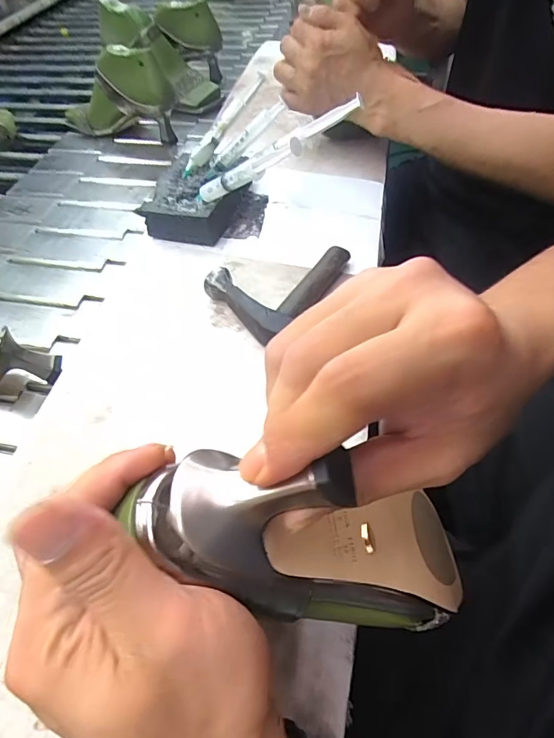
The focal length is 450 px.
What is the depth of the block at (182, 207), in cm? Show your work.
Endpoints: (156, 183), (231, 223)
True span: about 9.2 cm
Span in the image = sqrt((231 - 156)^2 + (223 - 183)^2) = 85 px
Depth = focal length * true span / span in the image = 450 * 9.2 / 85 = 48.7 cm
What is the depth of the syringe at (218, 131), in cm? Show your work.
Endpoints: (263, 72), (184, 177)
True span: about 14.1 cm
Span in the image = sqrt((263 - 184)^2 + (177 - 72)^2) = 131 px
Depth = focal length * true span / span in the image = 450 * 14.1 / 131 = 48.4 cm
